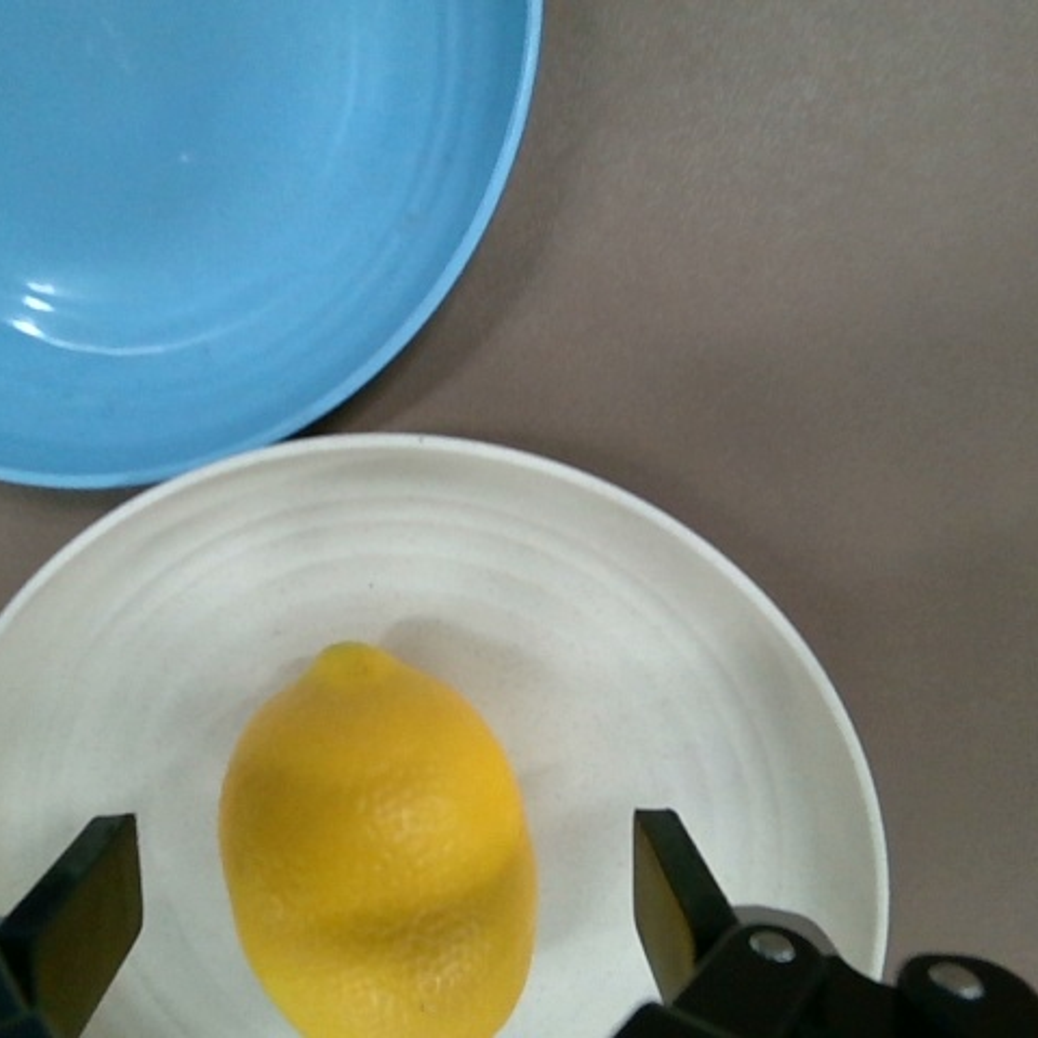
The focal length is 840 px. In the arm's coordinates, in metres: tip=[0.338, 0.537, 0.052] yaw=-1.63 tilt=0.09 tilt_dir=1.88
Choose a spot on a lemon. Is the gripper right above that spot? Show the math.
Lemon: at (377, 846)
Where the gripper would land: (387, 826)
Gap right in the picture ≈ 0.000 m
Gap up in the picture ≈ 0.002 m
Picture right, in the arm's axes = (cos(yaw), sin(yaw)) = (cos(-1.63), sin(-1.63)) = (-0.059, -0.998)
Picture up, in the arm's axes = (-sin(yaw), cos(yaw)) = (0.998, -0.059)
Move = gap right × picture right + gap up × picture up = 0.000 × (-0.059, -0.998) + 0.002 × (0.998, -0.059) = (0.002, 0.000) m
Target = tip + move = (0.338, 0.537) + (0.002, 0.000) = (0.340, 0.537) m
Distance to move = √(0.002² + 0.000²) = 0.002 m
Lined up (within 0.02 m)? 0.002 < 0.02, so yes
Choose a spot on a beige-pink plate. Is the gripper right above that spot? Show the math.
Beige-pink plate: at (675, 651)
Where the gripper would land: (387, 826)
Gap right in the picture ≈ 0.063 m
Gap up in the picture ≈ 0.025 m
Picture right, in the arm's axes = (cos(yaw), sin(yaw)) = (cos(-1.63), sin(-1.63)) = (-0.059, -0.998)
Picture up, in the arm's axes = (-sin(yaw), cos(yaw)) = (0.998, -0.059)
Move = gap right × picture right + gap up × picture up = 0.063 × (-0.059, -0.998) + 0.025 × (0.998, -0.059) = (0.021, -0.064) m
Target = tip + move = (0.338, 0.537) + (0.021, -0.064) = (0.359, 0.473) m
Distance to move = √(0.021² + (-0.064)²) = 0.067 m
Lined up (within 0.02 m)? 0.067 ≥ 0.02, so no
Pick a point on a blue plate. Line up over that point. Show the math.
Blue plate: at (137, 217)
Where the gripper would land: (387, 826)
Gap right in the picture ≈ -0.063 m
Gap up in the picture ≈ 0.127 m
Picture right, in the arm's axes = (cos(yaw), sin(yaw)) = (cos(-1.63), sin(-1.63)) = (-0.059, -0.998)
Picture up, in the arm's axes = (-sin(yaw), cos(yaw)) = (0.998, -0.059)
Move = gap right × picture right + gap up × picture up = -0.063 × (-0.059, -0.998) + 0.127 × (0.998, -0.059) = (0.130, 0.055) m
Target = tip + move = (0.338, 0.537) + (0.130, 0.055) = (0.468, 0.592) m
Distance to move = √(0.130² + 0.055²) = 0.141 m
Lined up before the move (within 0.02 m)? 0.141 ≥ 0.02, so no
